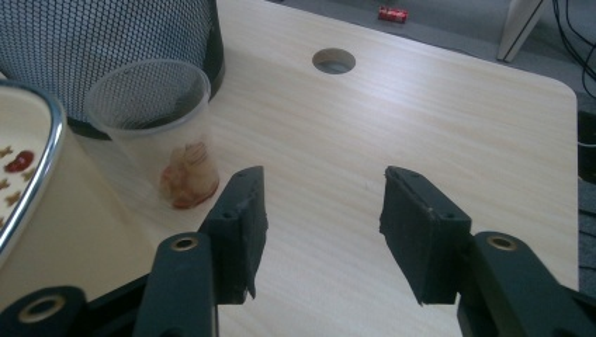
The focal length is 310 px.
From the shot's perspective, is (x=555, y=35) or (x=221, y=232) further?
(x=555, y=35)

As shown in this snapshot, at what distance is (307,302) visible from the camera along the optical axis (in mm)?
205

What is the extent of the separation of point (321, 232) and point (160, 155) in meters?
0.126

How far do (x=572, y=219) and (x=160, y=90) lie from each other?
333mm

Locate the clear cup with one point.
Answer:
[159,134]

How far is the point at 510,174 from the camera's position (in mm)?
265

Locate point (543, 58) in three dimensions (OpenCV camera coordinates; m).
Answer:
(1.142, -0.517, 1.402)

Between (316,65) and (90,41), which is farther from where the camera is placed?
(316,65)

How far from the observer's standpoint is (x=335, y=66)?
36.7 centimetres

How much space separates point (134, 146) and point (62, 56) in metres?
0.095

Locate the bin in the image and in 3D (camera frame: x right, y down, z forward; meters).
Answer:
(106, 42), at (-0.134, -0.089, 0.213)

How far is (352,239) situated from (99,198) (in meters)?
0.165

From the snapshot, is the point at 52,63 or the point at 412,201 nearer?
the point at 412,201

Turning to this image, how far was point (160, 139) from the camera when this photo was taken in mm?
182

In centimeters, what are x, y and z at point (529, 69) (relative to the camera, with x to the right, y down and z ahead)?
(104.6, -45.1, 136.1)

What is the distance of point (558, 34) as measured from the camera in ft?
4.950

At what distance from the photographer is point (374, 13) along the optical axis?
5.338ft

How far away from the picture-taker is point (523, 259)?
2.37 inches

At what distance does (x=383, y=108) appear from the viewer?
1.012 ft
